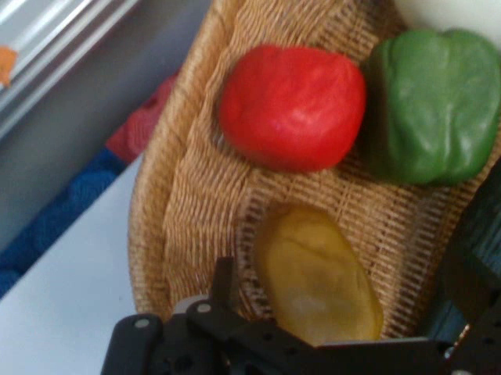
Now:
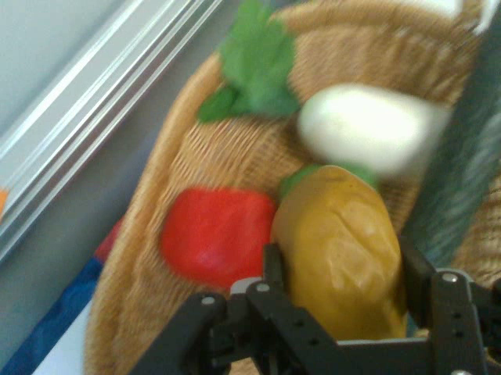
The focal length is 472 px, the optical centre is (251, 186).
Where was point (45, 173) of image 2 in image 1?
[62, 35]
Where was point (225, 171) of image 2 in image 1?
[291, 40]
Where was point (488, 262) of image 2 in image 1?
out of view
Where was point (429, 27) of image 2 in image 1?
out of view
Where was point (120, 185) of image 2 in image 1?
[136, 73]
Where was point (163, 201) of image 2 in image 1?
[226, 60]
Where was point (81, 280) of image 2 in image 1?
[90, 171]
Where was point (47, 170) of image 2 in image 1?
[65, 33]
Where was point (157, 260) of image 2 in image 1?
[211, 131]
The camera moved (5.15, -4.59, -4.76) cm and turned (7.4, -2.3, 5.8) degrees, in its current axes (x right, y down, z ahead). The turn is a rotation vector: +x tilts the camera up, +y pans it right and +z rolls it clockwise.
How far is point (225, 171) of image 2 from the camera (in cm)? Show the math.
Match in image 1: (291, 40)
Lens distortion: small
Without the rotation = (291, 40) rotated by (-7.4, 2.3, -5.8) degrees = (297, 100)
Shift in x = 297 − 225 = 72 px
Pixels from centre = 297 − 251 = 46 px
Depth = (focal length × move right − pixels from centre × move ahead) / shift = (472 × 5.15 − 46 × (-4.76)) / 72 = (2430.8 − (-218.96)) / 72 = 2649.76 / 72 = 36.8 cm
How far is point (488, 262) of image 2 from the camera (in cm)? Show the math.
Match in image 1: out of view, so can't triangulate
Depth ≈ 32.4 cm
